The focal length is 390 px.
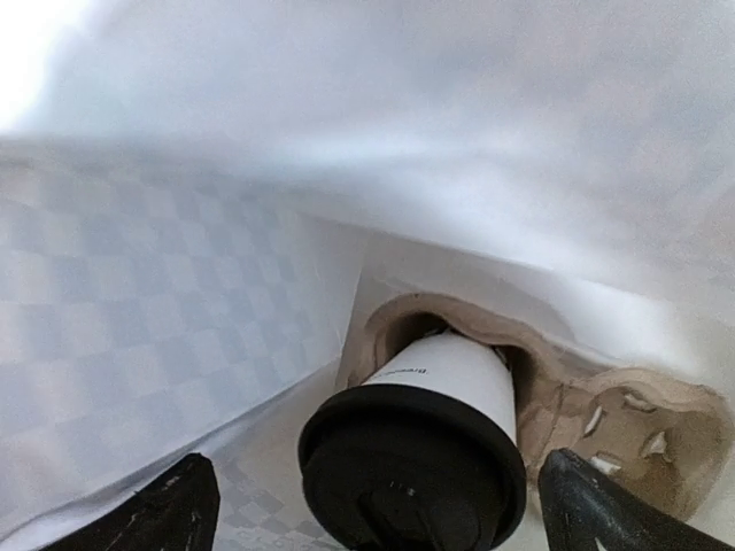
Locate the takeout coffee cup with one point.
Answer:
(427,441)

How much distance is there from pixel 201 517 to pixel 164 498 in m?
0.020

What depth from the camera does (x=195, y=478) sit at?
0.269 ft

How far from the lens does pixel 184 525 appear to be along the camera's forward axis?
0.073 metres

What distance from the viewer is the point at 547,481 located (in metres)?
0.088

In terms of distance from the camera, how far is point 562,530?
0.250 feet

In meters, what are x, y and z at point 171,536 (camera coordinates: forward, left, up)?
(0.068, 0.047, -0.062)

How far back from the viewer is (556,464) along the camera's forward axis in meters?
0.084

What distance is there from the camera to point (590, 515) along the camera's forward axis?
0.213 feet

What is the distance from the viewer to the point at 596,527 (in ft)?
0.205

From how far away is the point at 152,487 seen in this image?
0.069 metres

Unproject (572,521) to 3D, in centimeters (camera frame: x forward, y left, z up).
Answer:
(7.3, -4.9, -6.1)
